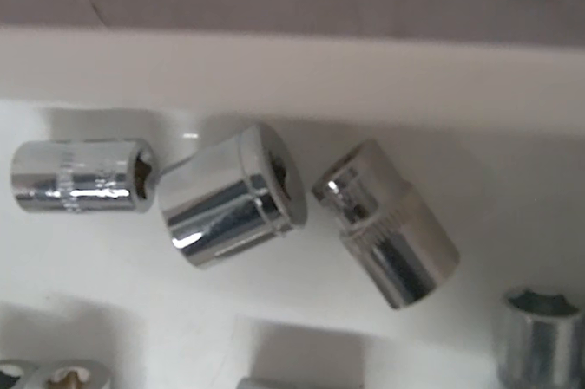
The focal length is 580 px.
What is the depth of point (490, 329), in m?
0.114
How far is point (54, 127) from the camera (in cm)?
12.2
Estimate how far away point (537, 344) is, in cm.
10.3
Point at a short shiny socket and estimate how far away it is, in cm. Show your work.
Pixel: (396, 241)
Opposite edges: (337, 160), (434, 289)
Span in pixels = √((434 − 337)² + (289 − 160)²) = 161 px
True span ≈ 2.7 cm
Depth = focal length × true span ÷ span in pixels = 580 × 2.7 ÷ 161 = 9.7 cm
